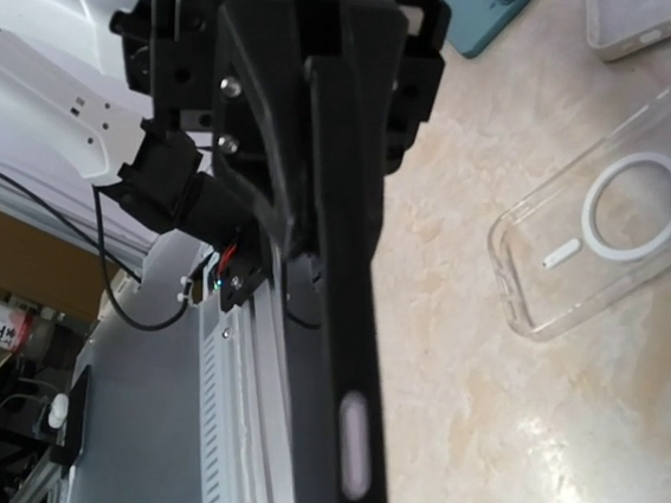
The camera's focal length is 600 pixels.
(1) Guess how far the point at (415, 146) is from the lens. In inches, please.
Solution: Roughly 16.8 in.
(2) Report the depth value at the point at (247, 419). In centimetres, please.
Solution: The depth is 44.6 cm.
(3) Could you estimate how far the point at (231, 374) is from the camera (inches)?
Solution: Its depth is about 19.6 in.
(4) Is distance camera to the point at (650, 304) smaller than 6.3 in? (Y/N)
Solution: N
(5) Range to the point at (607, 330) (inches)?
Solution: Somewhere near 9.7 in.
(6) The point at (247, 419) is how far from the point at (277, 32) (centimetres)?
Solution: Roughly 34.3 cm.
